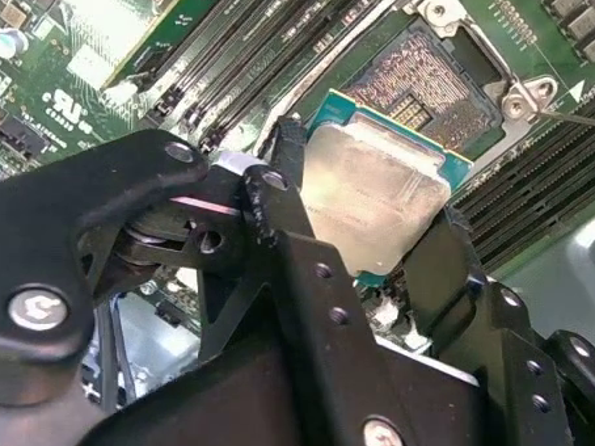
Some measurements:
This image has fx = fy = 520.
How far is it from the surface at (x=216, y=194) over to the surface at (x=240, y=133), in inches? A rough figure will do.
That's roughly 4 inches.
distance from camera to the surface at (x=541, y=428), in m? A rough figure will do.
Approximately 0.08 metres.
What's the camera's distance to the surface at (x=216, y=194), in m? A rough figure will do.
Somewhere near 0.11 metres.
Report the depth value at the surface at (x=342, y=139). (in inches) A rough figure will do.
It's roughly 5 inches from the lens.
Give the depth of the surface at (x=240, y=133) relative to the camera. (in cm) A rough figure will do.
About 20 centimetres from the camera.
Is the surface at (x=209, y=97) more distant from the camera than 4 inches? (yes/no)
Yes
